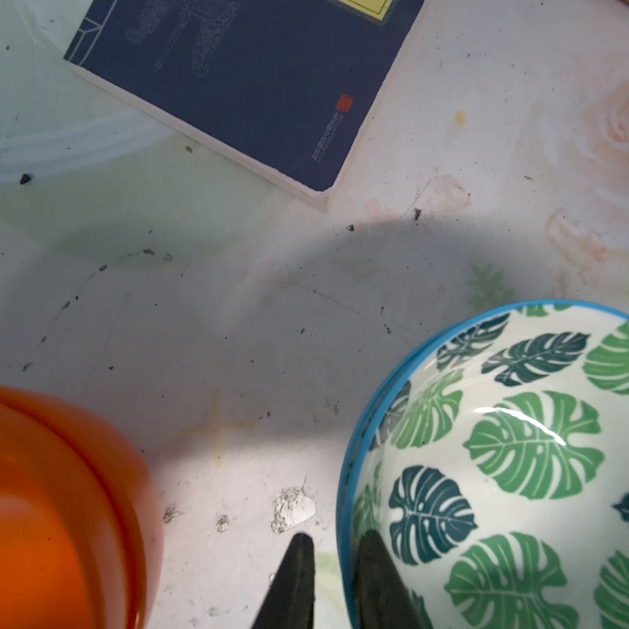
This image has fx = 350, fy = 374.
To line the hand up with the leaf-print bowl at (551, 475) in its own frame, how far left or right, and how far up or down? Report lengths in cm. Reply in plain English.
The in-plane displacement from the gripper axis to the leaf-print bowl at (551, 475) amounts to 8.3 centimeters to the right and 2.1 centimeters down.

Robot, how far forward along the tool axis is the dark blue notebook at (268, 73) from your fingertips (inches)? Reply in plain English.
For the fingertips to be even with the dark blue notebook at (268, 73), the arm must advance 4.5 inches.

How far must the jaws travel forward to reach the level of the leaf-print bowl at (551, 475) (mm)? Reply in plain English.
The approach-axis offset between the TCP and the leaf-print bowl at (551, 475) is 36 millimeters.

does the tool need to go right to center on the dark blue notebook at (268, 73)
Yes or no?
no

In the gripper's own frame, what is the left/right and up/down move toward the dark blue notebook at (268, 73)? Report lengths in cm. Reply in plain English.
To line the gripper up with the dark blue notebook at (268, 73) in its own frame, it should move 2.9 centimeters to the left and 11.1 centimeters up.

